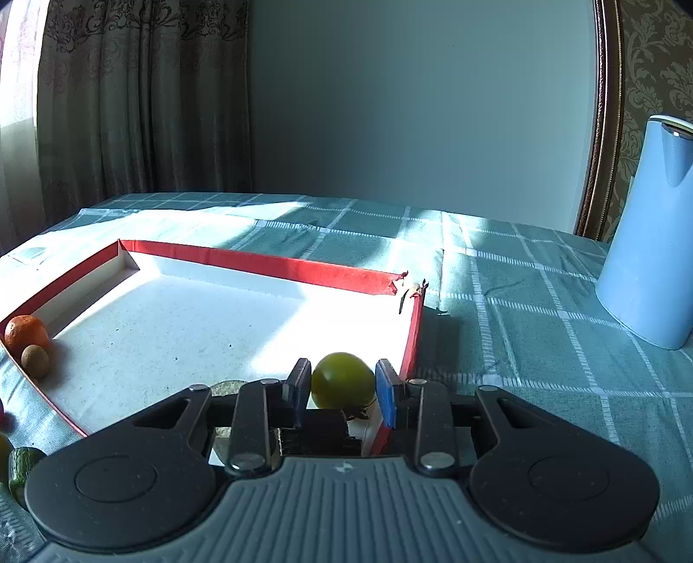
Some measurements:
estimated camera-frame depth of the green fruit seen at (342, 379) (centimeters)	13.9
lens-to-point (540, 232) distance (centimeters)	46.4
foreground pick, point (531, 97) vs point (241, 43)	point (531, 97)
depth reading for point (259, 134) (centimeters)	118.0
